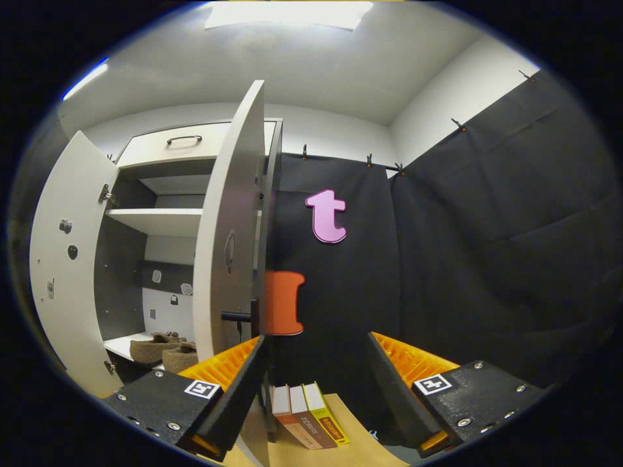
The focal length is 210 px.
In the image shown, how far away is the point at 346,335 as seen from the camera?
2.495 feet

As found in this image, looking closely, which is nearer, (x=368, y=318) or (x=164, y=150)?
(x=164, y=150)

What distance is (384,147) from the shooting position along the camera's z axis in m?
1.759

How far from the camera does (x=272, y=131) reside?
0.486 metres

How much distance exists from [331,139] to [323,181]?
974 mm

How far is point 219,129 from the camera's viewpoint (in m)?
0.470

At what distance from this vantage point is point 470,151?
583 mm

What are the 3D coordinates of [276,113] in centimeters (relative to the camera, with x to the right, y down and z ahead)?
(-35.6, -137.1, 173.2)

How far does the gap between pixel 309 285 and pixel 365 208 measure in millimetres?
482

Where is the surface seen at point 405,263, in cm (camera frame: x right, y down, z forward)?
(43.0, 15.5, 87.2)

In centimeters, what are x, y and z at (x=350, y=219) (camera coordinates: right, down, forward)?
(17.7, -7.3, 93.8)

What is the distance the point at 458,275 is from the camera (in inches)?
23.68

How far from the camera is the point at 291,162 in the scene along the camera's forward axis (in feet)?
3.303

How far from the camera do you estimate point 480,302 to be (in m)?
0.480

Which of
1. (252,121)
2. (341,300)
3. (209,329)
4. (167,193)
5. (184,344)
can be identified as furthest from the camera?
(341,300)

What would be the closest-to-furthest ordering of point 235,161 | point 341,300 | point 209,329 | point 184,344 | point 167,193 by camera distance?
1. point 209,329
2. point 235,161
3. point 184,344
4. point 167,193
5. point 341,300

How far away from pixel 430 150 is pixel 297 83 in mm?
1505

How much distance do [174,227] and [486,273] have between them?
100.0 cm

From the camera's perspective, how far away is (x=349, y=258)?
34.46 inches

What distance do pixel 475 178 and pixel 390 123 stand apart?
1.740 m

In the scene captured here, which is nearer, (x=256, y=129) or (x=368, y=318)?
(x=256, y=129)

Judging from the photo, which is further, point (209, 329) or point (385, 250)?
point (385, 250)

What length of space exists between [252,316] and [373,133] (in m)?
2.159
